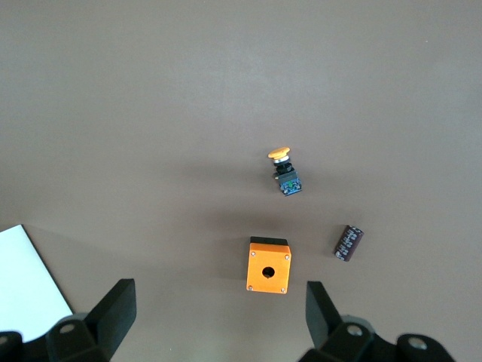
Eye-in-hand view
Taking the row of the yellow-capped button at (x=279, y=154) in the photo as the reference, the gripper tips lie below it.
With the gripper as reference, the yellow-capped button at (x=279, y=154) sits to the right.
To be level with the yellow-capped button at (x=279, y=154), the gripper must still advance 34.2 centimetres.
